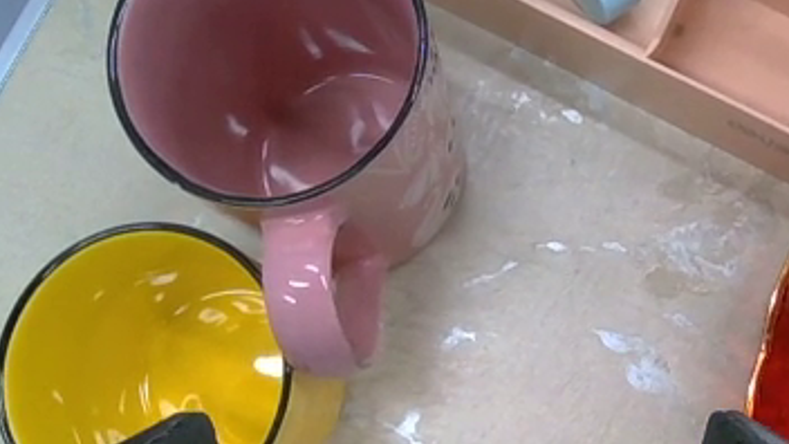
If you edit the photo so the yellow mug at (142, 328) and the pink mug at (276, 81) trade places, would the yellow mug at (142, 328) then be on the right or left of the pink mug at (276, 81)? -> right
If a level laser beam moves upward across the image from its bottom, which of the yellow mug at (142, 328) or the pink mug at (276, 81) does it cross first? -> the yellow mug
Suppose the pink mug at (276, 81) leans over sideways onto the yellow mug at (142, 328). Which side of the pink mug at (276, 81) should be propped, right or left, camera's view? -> left
